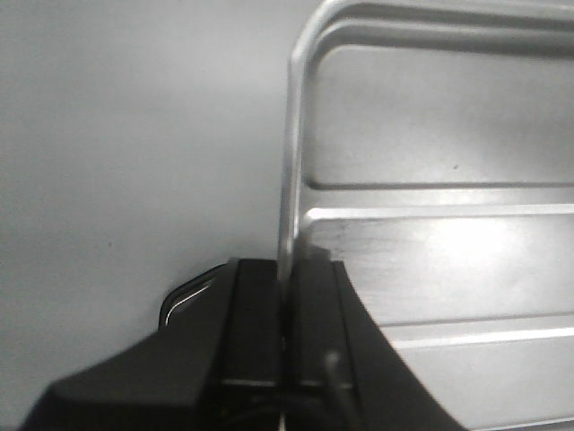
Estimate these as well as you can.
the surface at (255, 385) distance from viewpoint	0.076 m.
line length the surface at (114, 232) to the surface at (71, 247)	0.098 m.
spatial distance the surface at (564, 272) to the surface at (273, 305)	0.133 m.
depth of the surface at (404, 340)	0.168 m.
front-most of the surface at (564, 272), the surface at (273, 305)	The surface at (273, 305).
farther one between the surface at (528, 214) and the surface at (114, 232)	The surface at (114, 232).
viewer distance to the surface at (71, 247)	0.981 m.
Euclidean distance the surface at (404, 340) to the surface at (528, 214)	0.065 m.
